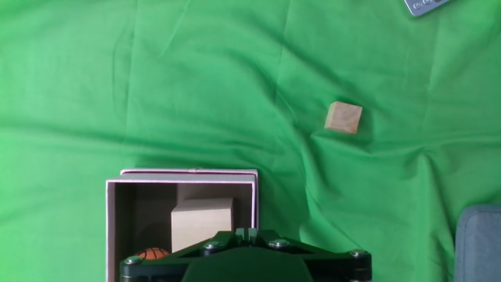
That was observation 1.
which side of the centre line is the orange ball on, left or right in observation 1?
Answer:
left
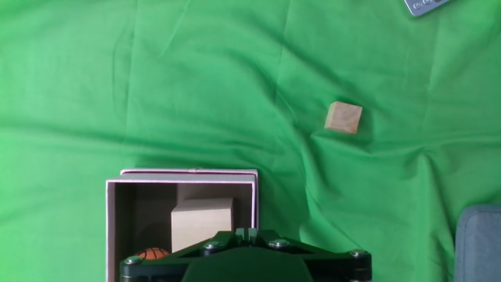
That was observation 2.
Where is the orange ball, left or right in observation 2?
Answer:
left
